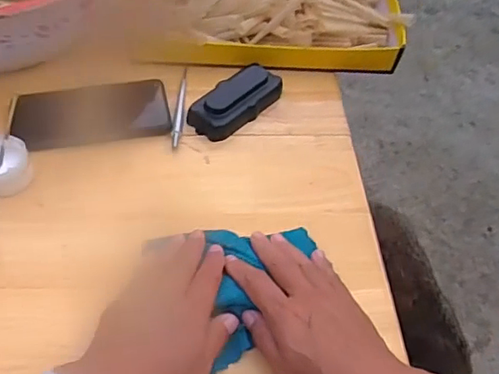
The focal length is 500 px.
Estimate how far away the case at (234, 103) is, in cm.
53.0
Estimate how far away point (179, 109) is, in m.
0.530
